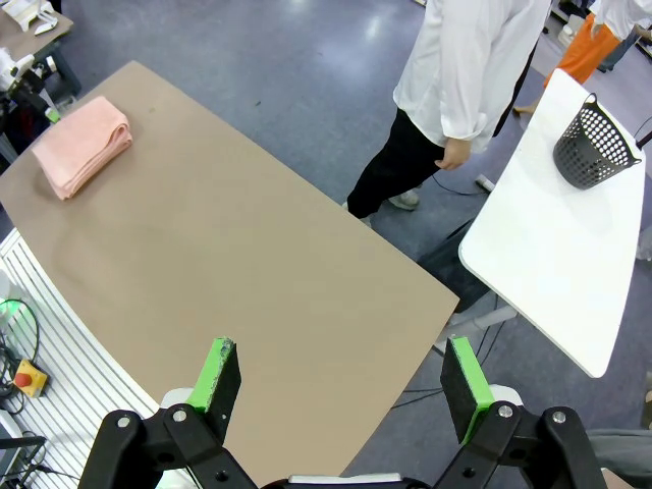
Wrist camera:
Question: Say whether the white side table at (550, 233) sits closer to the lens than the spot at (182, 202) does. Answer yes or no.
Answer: no

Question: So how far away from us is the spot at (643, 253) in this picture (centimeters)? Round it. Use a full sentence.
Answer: The spot at (643, 253) sits 194 centimeters from the camera.

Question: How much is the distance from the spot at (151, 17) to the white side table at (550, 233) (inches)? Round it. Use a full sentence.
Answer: distance from the spot at (151, 17) to the white side table at (550, 233) is roughly 119 inches

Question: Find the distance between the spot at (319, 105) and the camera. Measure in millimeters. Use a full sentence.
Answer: The distance between the lens and the spot at (319, 105) is 2096 millimeters.

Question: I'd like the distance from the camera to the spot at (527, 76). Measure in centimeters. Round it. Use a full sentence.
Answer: Seen from the camera, the spot at (527, 76) lies at a depth of 252 centimeters.

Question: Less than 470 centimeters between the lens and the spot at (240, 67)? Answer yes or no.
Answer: yes

